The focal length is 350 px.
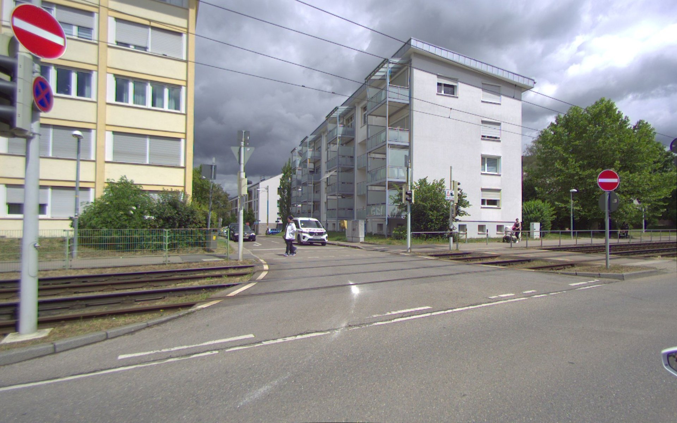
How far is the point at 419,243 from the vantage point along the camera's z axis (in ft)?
63.6

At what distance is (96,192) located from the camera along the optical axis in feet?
52.1

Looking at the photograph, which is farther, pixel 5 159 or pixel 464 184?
pixel 464 184

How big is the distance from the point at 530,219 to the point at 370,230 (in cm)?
1306

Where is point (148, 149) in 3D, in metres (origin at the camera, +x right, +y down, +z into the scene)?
(-9.50, -3.06, 17.14)

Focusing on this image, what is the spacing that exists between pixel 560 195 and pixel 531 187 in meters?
3.76

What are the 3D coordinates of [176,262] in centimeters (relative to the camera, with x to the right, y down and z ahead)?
(-516, 146, 1092)

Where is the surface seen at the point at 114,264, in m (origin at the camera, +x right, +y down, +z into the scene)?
(-6.75, 1.45, 10.32)

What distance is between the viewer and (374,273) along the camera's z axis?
9040mm

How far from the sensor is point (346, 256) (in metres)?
12.7

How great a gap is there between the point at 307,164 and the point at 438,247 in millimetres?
40968

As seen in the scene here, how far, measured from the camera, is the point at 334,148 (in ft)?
130

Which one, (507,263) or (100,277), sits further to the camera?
(507,263)

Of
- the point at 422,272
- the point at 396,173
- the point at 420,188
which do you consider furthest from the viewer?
the point at 396,173

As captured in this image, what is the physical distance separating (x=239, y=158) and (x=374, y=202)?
52.9 feet

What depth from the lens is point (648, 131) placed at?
33.4 m

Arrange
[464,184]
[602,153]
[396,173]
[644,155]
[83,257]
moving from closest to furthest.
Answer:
[83,257]
[396,173]
[464,184]
[644,155]
[602,153]

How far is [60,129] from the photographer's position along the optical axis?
15.6m

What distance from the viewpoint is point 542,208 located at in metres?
29.0

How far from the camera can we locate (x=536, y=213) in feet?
95.2

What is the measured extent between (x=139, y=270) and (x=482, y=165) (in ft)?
84.3

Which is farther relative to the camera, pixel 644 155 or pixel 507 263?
pixel 644 155

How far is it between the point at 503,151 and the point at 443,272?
75.5 feet
